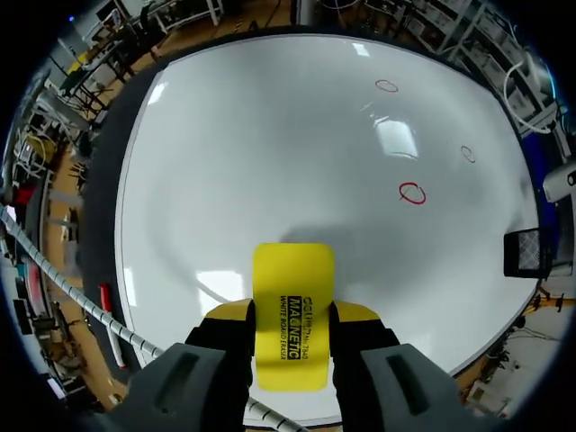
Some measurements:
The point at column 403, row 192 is 0.0 cm above the table.
